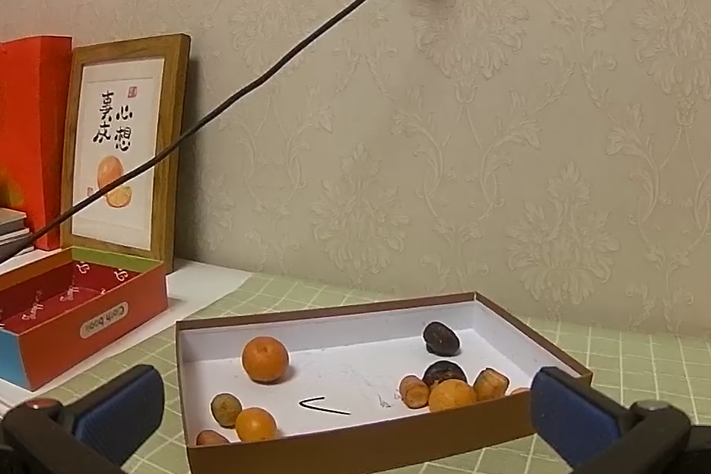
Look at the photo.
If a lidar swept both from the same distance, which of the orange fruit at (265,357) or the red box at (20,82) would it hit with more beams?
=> The red box
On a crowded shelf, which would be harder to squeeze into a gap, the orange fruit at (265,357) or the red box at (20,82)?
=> The red box
